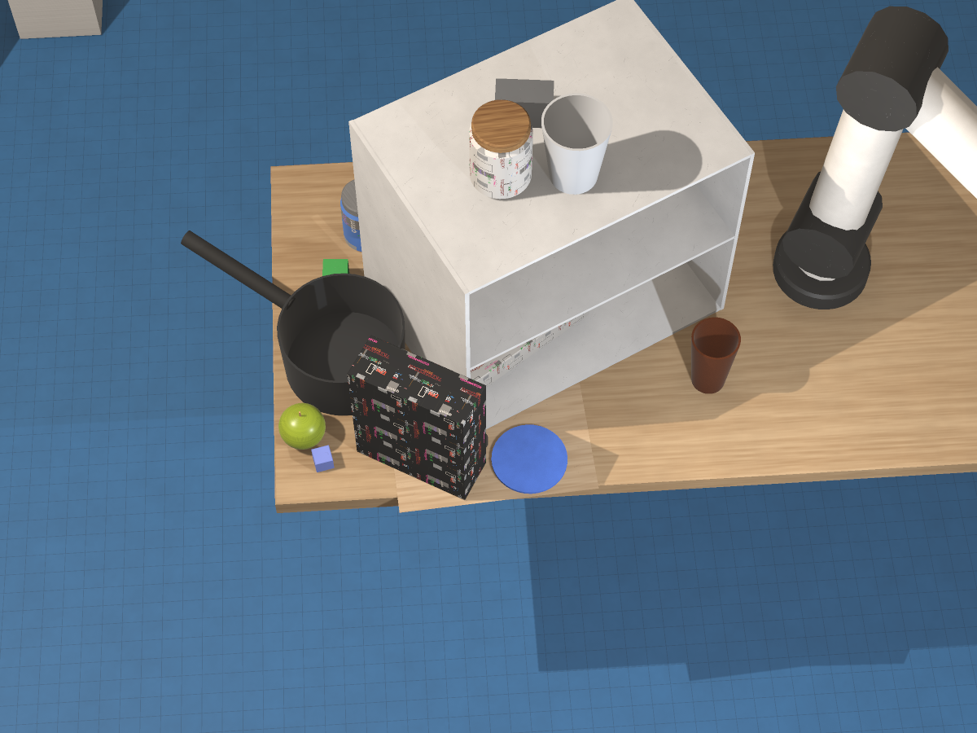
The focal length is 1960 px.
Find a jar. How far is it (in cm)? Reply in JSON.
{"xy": [501, 149], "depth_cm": 228.5}
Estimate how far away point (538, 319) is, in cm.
250.0
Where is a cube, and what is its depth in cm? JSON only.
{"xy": [322, 458], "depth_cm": 258.2}
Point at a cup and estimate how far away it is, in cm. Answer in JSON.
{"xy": [712, 353], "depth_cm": 265.3}
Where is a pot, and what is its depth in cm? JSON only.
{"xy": [319, 326], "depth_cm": 270.7}
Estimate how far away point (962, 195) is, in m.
2.82
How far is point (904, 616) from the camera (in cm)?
317.9
